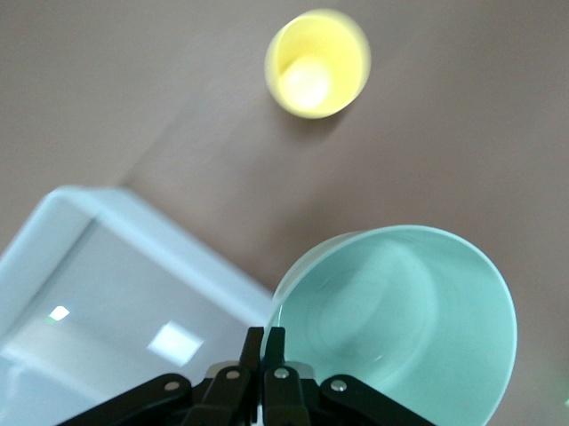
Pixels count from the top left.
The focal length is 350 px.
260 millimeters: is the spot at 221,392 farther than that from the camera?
nope

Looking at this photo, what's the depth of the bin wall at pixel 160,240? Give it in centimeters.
about 29.1 centimeters

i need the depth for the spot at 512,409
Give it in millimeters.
about 442 millimeters

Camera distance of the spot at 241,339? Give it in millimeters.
about 389 millimeters

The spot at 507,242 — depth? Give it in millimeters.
about 396 millimeters

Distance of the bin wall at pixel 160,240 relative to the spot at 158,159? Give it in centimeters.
about 9.7 centimeters

